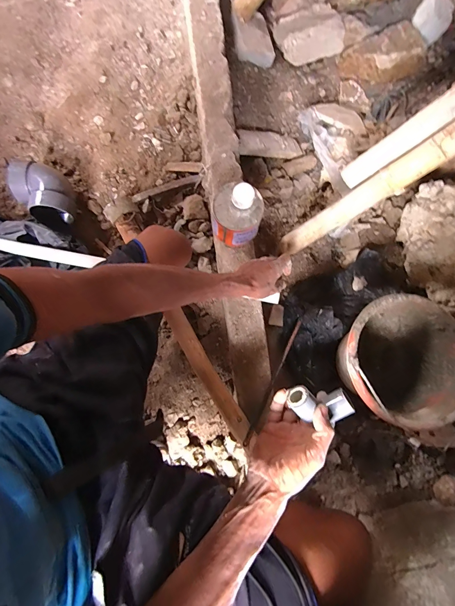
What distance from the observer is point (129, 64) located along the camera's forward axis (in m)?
0.850

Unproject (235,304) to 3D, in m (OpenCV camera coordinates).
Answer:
(0.018, 0.003, 0.649)

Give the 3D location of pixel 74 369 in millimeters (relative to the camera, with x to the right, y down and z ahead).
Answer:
(-209, 92, 422)

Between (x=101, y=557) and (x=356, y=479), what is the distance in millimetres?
521

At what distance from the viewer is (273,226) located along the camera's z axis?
0.749m

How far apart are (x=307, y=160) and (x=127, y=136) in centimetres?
47.5

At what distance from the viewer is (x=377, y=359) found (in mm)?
721

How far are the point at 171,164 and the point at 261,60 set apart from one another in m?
0.416

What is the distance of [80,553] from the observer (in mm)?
347

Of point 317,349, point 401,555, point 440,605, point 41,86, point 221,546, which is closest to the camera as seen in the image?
point 221,546

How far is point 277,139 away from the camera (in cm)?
82.2

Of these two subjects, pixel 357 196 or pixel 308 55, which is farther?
pixel 308 55

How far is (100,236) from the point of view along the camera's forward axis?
0.753m

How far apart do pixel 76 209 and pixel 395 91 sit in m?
0.915

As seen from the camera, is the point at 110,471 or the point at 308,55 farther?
the point at 308,55

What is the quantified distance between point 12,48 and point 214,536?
1.235m

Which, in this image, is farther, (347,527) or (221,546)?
(347,527)

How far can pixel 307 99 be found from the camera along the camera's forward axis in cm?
89.3

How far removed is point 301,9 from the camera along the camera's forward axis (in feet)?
2.997

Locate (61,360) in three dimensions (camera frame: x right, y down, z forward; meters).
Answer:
(-0.224, 0.078, 0.416)

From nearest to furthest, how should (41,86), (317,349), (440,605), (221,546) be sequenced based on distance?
1. (221,546)
2. (440,605)
3. (317,349)
4. (41,86)

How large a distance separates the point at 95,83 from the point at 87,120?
0.111 meters

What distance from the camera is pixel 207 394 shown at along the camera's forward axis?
2.173 feet
